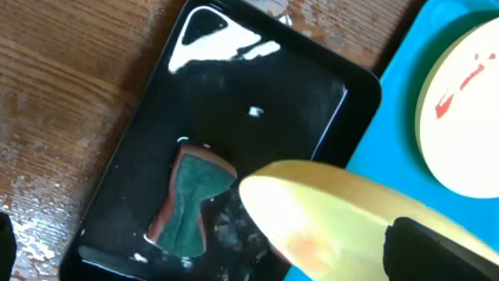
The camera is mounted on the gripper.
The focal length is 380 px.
Q: is the robot's hand on the left or right of the black tray seen at (255, 96) in this shot?
A: Left
Q: If the gripper moves 10 cm forward, will its fingertips overshoot the sponge? Reply YES or NO.
A: NO
